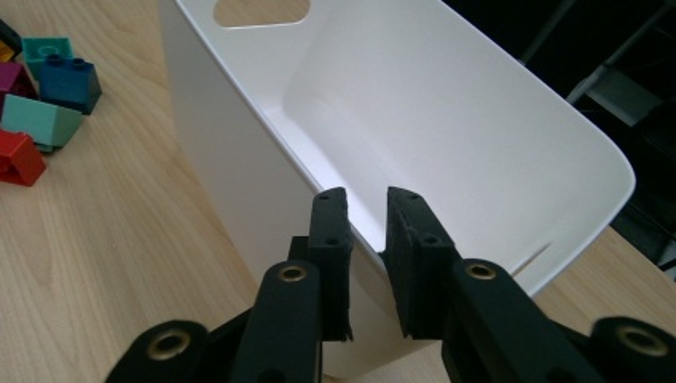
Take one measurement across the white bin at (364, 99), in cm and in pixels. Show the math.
True size ~ 22.5 cm
Opposite edges: (218, 214), (512, 60)
Size in the image = sqrt((512 - 218)**2 + (214 - 60)**2) = 332 px
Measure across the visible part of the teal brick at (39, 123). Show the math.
True size ~ 2.9 cm
Opposite edges: (35, 142), (45, 102)
Size in the image = sqrt((45 - 35)**2 + (142 - 102)**2) = 41 px
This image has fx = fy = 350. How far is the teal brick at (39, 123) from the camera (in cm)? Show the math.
Depth = focal length * true size / size in the image = 350 * 2.9 / 41 = 24.8 cm
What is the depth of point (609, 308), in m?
0.32
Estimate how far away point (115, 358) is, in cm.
19.4
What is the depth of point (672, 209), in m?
1.79
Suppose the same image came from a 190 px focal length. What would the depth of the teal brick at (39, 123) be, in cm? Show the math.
Depth = focal length * true size / size in the image = 190 * 2.9 / 41 = 13.4 cm
